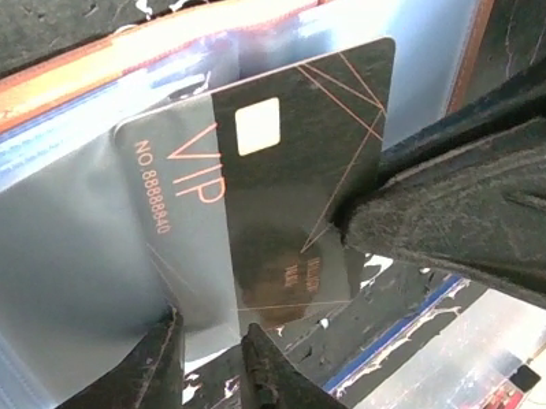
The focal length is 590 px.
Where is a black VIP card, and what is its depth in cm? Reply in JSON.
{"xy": [249, 156], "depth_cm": 12.0}
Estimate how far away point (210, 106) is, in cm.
10.9
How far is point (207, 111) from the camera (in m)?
0.109
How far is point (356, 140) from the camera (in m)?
0.126
